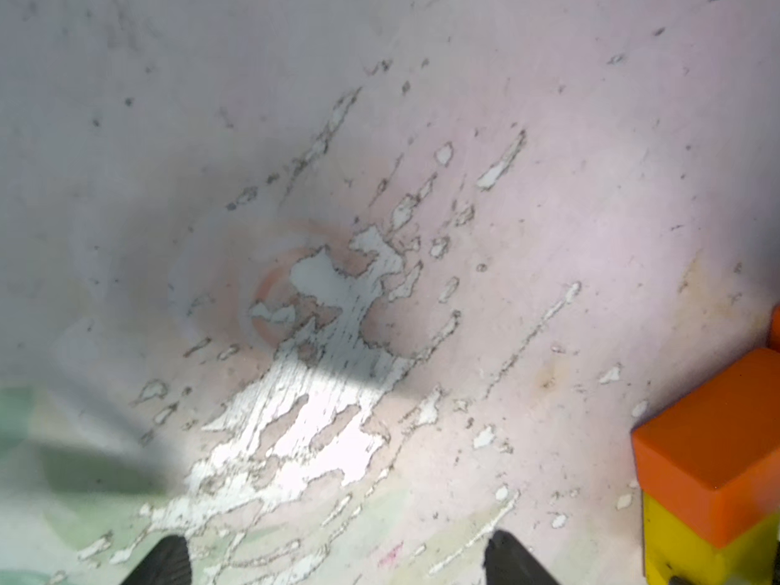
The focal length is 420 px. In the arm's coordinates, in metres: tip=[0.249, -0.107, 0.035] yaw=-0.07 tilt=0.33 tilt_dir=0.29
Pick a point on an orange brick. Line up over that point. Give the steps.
Orange brick: at (765, 428)
Where the gripper would land: (315, 460)
Offset right in the image ≈ 0.138 m
Offset up in the image ≈ -0.004 m
Image right, in the arm's axes = (cos(yaw), sin(yaw)) = (cos(-0.07), sin(-0.07)) = (0.998, -0.070)
Image up, in the arm's axes = (-sin(yaw), cos(yaw)) = (0.070, 0.998)
Move = offset right × image right + offset up × image up = 0.138 × (0.998, -0.070) + (-0.004) × (0.070, 0.998) = (0.137, -0.014) m
Target = tip + move = (0.249, -0.107) + (0.137, -0.014) = (0.386, -0.121) m
Distance to move = √(0.137² + (-0.014)²) = 0.138 m
Lined up before moving (within 0.02 m)? 0.138 ≥ 0.02, so no
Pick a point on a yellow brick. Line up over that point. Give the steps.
Yellow brick: at (732, 572)
Where the gripper would land: (315, 460)
Offset right in the image ≈ 0.138 m
Offset up in the image ≈ -0.056 m
Image right, in the arm's axes = (cos(yaw), sin(yaw)) = (cos(-0.07), sin(-0.07)) = (0.998, -0.070)
Image up, in the arm's axes = (-sin(yaw), cos(yaw)) = (0.070, 0.998)
Move = offset right × image right + offset up × image up = 0.138 × (0.998, -0.070) + (-0.056) × (0.070, 0.998) = (0.134, -0.066) m
Target = tip + move = (0.249, -0.107) + (0.134, -0.066) = (0.383, -0.173) m
Distance to move = √(0.134² + (-0.066)²) = 0.149 m
Lined up before moving (within 0.02 m)? 0.149 ≥ 0.02, so no
